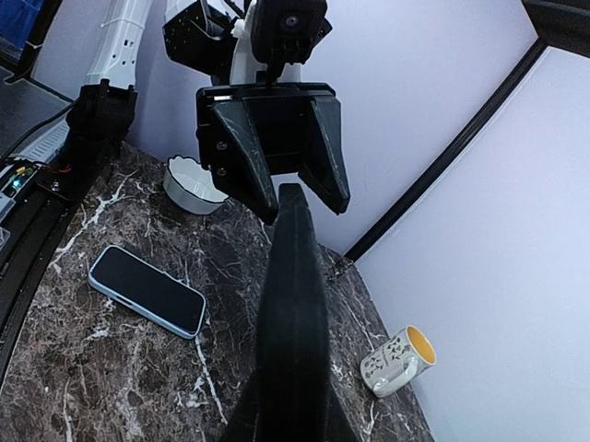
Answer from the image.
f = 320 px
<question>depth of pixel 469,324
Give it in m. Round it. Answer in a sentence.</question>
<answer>Relative to the camera, pixel 469,324 sits at a depth of 0.59 metres.</answer>
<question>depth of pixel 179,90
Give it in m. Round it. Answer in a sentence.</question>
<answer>Relative to the camera, pixel 179,90 sits at a depth of 0.60 metres.</answer>
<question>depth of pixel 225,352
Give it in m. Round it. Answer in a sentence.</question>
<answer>Relative to the camera, pixel 225,352 sits at a depth of 0.38 metres.</answer>
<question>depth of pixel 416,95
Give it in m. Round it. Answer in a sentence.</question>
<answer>Relative to the camera, pixel 416,95 sits at a depth of 0.71 metres.</answer>
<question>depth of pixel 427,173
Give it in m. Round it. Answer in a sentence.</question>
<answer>Relative to the camera, pixel 427,173 sits at a depth of 0.84 metres.</answer>
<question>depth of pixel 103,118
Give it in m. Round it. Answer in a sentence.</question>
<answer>Relative to the camera, pixel 103,118 sits at a depth of 0.36 metres.</answer>
